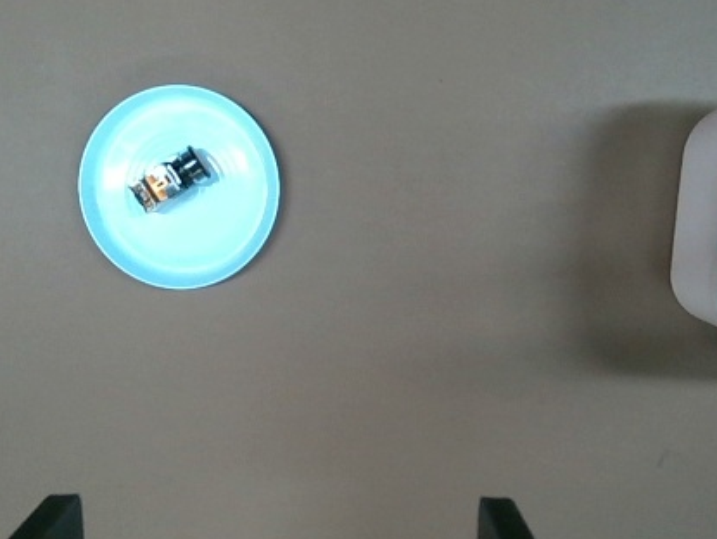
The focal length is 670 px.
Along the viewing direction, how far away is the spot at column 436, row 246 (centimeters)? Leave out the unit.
63.4
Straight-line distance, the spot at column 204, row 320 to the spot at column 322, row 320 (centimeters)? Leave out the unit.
11.2
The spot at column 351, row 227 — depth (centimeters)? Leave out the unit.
63.0
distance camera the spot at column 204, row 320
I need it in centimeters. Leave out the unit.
63.4
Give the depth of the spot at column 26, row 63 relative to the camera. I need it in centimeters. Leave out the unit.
60.4
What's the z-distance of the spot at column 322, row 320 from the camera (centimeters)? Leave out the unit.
63.8
